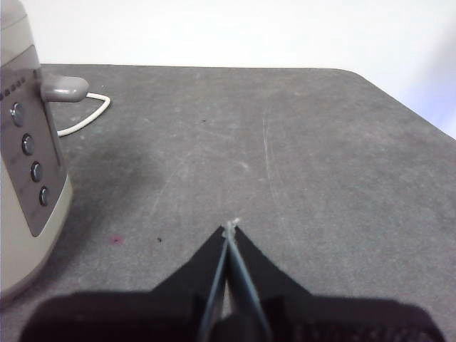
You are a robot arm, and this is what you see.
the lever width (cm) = 1.9
